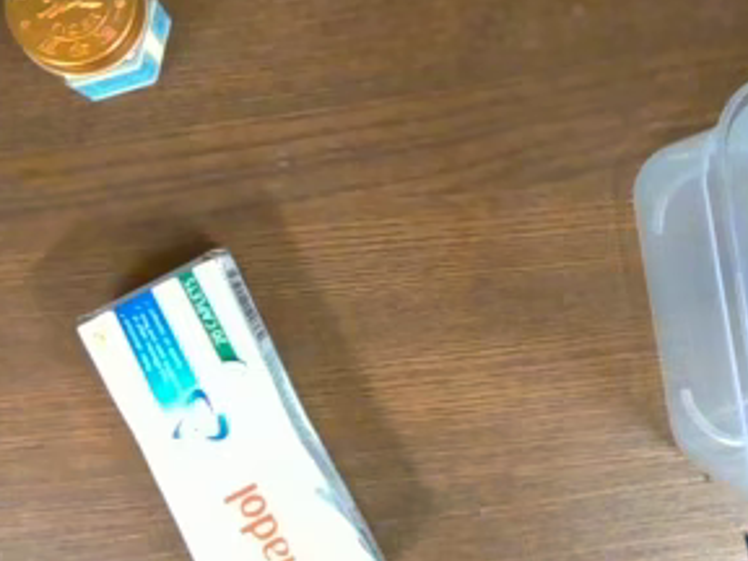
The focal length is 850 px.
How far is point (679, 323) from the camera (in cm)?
29.4
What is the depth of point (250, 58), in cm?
29.5
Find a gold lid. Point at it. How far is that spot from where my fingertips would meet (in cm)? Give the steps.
Where the fingertips would meet: pixel (349, 501), depth ≈ 9.5 cm
Gold lid: pixel (76, 1), depth ≈ 24.3 cm
Forward = object depth - fingertip depth = 24.3 - 9.5 = 14.8 cm
Right of the fingertips ≈ -8.0 cm
Down from the fingertips ≈ -9.2 cm
Total distance = √(forward² + right² + down²) = √(14.8² + (-8.0)² + (-9.2)²) = 19.2 cm
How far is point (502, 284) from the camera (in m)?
0.293
